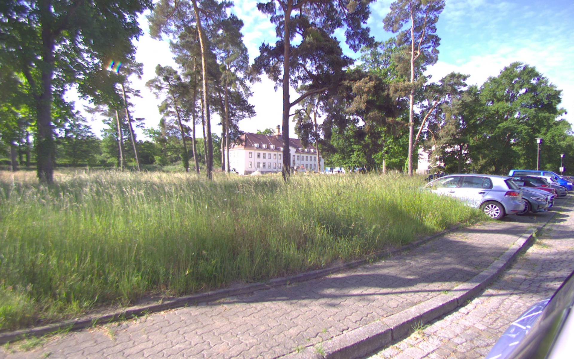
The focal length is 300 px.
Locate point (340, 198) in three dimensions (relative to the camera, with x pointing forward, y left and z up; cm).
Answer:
(598, -116, -43)

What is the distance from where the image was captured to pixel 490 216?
9.30 metres

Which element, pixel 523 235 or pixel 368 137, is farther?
pixel 368 137

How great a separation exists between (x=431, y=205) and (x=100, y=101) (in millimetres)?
17686

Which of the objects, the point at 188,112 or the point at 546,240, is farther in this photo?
the point at 188,112

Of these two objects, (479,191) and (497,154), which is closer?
(479,191)

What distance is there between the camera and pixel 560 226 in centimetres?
889

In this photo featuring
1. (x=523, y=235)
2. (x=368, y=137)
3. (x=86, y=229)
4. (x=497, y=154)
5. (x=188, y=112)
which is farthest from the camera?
(x=497, y=154)

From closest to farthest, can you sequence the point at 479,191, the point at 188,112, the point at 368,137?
the point at 479,191, the point at 368,137, the point at 188,112

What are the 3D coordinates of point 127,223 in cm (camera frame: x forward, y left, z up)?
(435, 228, -67)

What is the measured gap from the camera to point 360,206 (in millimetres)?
5993

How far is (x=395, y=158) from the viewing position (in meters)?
57.0

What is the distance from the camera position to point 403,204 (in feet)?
22.6

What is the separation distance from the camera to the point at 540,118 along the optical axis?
7029cm

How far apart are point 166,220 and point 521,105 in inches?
3784

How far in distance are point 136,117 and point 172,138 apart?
9114mm

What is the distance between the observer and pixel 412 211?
274 inches

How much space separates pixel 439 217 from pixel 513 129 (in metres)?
74.8

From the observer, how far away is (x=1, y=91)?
1200cm

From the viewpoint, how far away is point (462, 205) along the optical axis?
821 cm

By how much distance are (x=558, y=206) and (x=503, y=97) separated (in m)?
73.1

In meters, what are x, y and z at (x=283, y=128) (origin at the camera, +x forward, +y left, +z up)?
(16.80, -0.03, 2.58)

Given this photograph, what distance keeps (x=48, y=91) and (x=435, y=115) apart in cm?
5911
